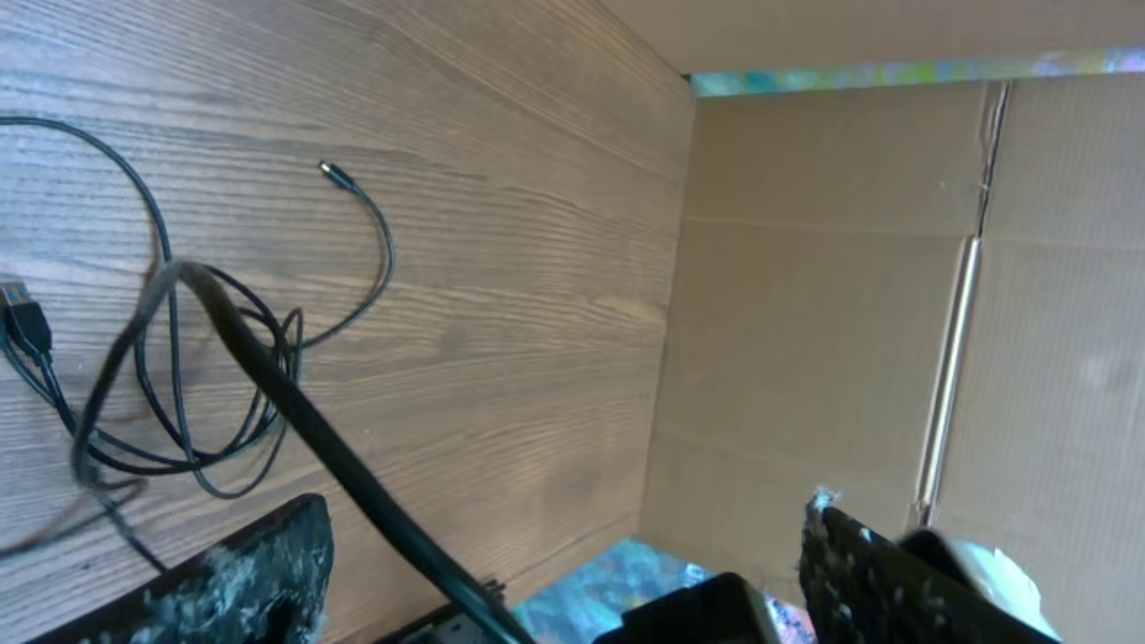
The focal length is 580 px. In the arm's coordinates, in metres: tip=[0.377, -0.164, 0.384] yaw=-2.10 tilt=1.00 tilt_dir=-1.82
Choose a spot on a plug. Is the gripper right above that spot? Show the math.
Plug: pixel (38, 338)
Where the gripper would land: left of the picture
Gap right in the picture ≈ 0.027 m
Gap up in the picture ≈ -0.034 m
Picture right, in the arm's axes = (cos(yaw), sin(yaw)) = (cos(-2.10), sin(-2.10)) = (-0.505, -0.863)
Picture up, in the arm's axes = (-sin(yaw), cos(yaw)) = (0.863, -0.505)
Move = gap right * picture right + gap up * picture up = 0.027 * (-0.505, -0.863) + (-0.034) * (0.863, -0.505) = (-0.043, -0.006) m
New position = tip + move = (0.377, -0.164) + (-0.043, -0.006) = (0.334, -0.170) m
Distance to move = sqrt((-0.043)^2 + (-0.006)^2) = 0.043 m
Lined up (within 0.02 m)? 0.043 >= 0.02, so no
